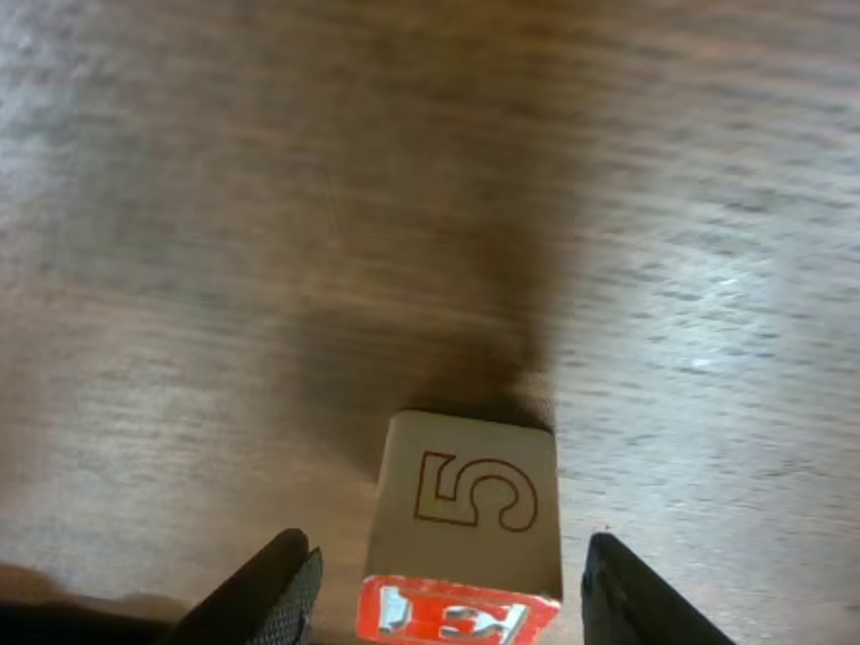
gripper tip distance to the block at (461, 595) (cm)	0.5
